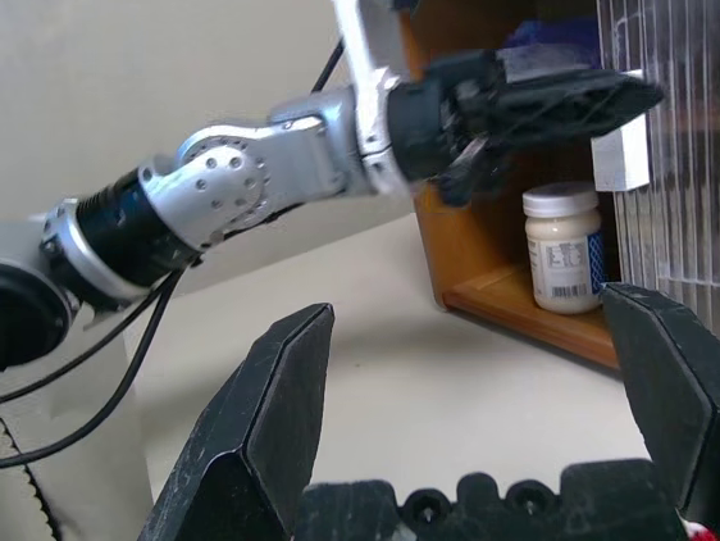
Query: What's the real length of the white bottle located at [565, 219], longest dimension? Measure in mm.
Result: 101mm.
Query: How wide is the white bottle located at [565, 219] where the fingers would close on it? Measure in mm.
Result: 54mm.
Query: Quick one: depth of the white bottle located at [565, 219]? Measure in mm.
Result: 376mm.
